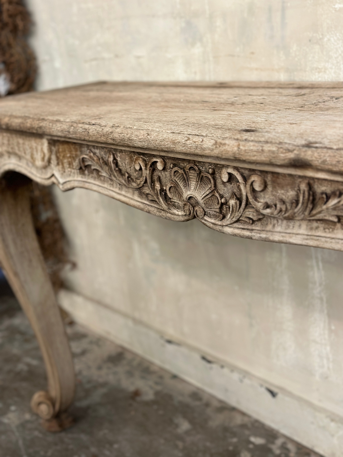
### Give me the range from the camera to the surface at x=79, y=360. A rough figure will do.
Somewhere near 228 centimeters.

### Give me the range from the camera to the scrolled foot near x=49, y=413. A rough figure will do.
Somewhere near 188 centimeters.

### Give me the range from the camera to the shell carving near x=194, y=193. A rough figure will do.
Somewhere near 108 centimeters.

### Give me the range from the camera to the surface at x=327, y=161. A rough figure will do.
Somewhere near 90 centimeters.

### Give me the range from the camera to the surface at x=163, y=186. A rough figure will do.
Somewhere near 113 centimeters.

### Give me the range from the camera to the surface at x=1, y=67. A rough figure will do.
Somewhere near 218 centimeters.

